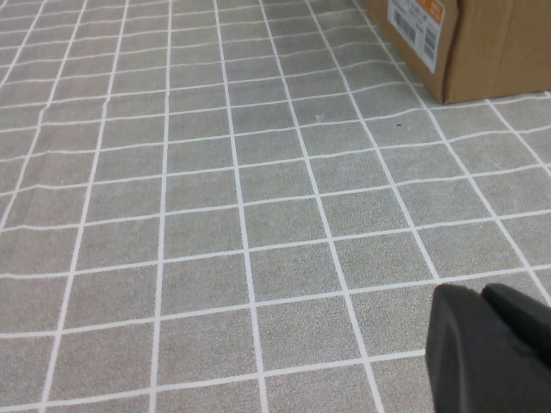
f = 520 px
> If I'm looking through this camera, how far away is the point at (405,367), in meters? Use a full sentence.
In this image, the depth of the point at (405,367) is roughly 0.238 m.
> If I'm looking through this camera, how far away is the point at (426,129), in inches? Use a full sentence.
The distance from the camera to the point at (426,129) is 14.7 in.
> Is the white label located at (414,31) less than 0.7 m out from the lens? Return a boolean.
True
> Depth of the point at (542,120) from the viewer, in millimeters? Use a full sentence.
The point at (542,120) lies at roughly 373 mm from the camera.
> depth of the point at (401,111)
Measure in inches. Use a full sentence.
Relative to the camera, the point at (401,111) sits at a depth of 15.4 in.
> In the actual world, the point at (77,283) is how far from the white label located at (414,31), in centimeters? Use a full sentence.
The estimated distance from the white label located at (414,31) to the point at (77,283) is 31.0 cm.
